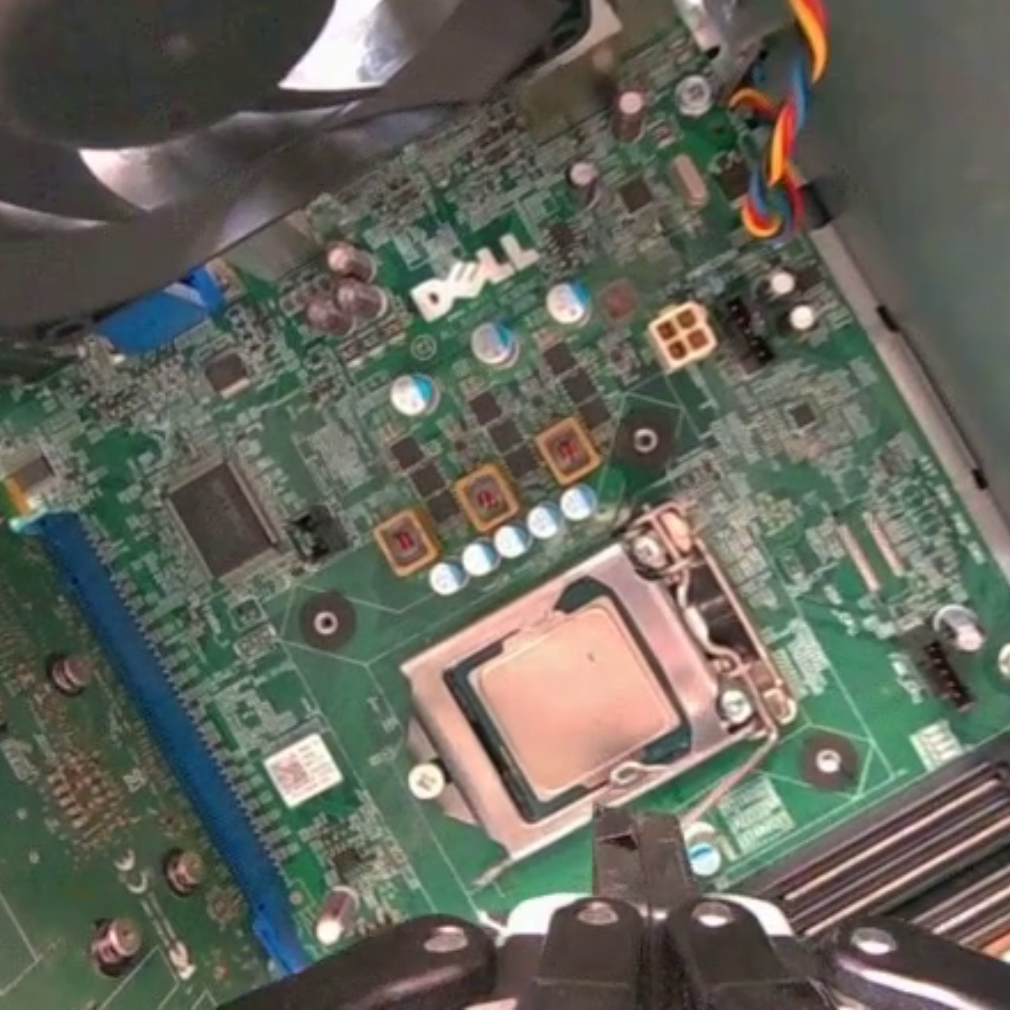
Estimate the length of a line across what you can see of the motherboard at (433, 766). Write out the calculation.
Real span ~ 17.7 cm
Edges: (59, 968), (953, 488)
Span in the image = sqrt((953 - 59)**2 + (968 - 488)**2) = 1015 px
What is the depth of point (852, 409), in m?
0.187
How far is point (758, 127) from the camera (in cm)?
18.1
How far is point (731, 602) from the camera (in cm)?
18.5
